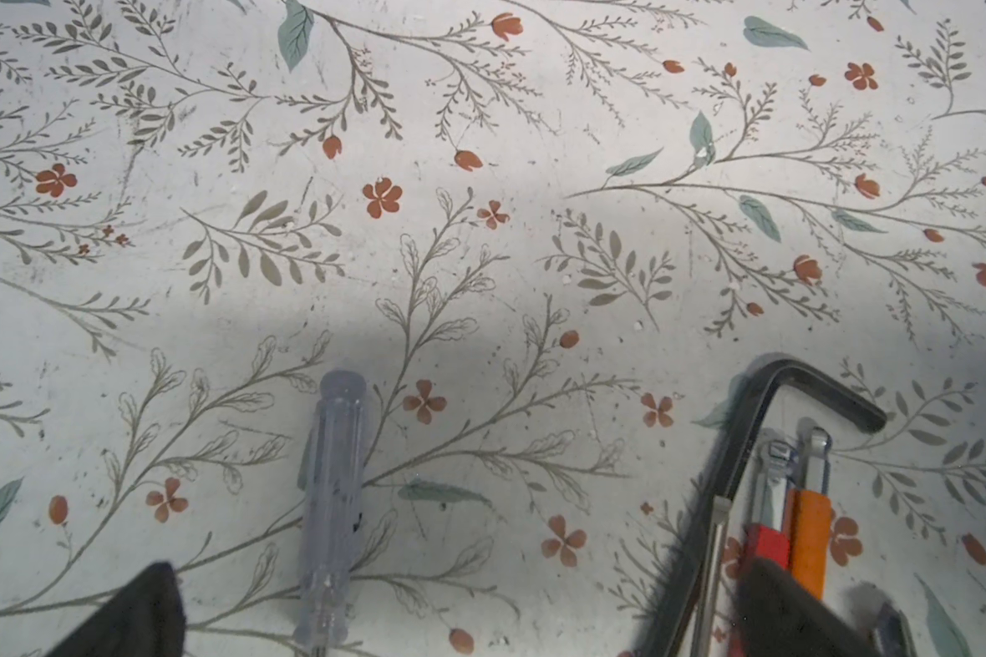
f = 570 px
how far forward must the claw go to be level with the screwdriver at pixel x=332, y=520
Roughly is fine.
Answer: 0.06 meters
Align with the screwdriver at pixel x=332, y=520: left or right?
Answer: left
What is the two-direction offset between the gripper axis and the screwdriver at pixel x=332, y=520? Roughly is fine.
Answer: 0.04 meters left and 0.05 meters down
